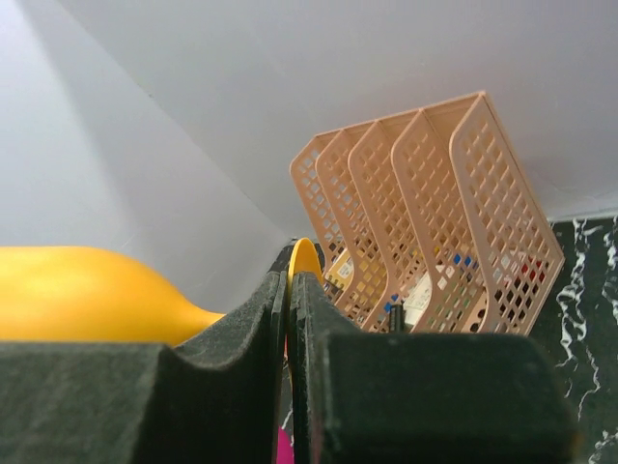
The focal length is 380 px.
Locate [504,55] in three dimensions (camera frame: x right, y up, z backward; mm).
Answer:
(241, 222, -465)

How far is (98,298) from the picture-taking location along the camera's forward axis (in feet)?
0.525

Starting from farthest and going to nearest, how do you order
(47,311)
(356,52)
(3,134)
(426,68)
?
(3,134)
(356,52)
(426,68)
(47,311)

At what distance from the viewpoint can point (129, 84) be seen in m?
0.868

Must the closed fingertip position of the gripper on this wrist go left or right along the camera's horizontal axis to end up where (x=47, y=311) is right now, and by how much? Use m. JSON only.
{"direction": "left", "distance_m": 0.098}

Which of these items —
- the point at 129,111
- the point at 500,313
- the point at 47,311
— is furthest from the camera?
the point at 129,111

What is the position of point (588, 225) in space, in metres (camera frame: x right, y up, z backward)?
(0.387, 0.014, -0.522)

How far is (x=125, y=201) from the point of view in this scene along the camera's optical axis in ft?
2.794

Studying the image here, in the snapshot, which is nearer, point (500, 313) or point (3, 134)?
point (500, 313)

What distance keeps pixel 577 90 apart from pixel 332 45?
0.334 meters

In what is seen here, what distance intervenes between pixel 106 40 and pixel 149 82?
4.56 inches

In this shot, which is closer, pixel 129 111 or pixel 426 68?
pixel 426 68

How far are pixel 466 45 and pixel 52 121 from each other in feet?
2.575

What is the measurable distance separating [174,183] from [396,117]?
0.616 m

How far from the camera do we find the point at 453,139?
0.370m

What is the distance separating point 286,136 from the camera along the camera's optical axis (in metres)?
0.785

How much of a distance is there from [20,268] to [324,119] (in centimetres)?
60.0

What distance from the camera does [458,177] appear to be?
377mm

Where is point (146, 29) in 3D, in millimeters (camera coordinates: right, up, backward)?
(-322, 405, -740)

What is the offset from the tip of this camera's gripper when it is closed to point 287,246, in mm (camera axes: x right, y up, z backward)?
(-56, -12, -930)

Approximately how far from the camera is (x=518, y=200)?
0.438 m

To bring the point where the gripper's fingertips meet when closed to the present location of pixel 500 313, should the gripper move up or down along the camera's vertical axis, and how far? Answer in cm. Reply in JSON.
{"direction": "down", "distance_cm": 7.6}

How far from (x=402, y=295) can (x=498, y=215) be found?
0.203m

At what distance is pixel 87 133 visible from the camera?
811mm

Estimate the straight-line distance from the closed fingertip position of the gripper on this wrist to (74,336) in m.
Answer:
0.089

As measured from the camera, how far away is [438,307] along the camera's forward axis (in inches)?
19.81

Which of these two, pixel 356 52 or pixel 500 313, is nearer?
pixel 500 313
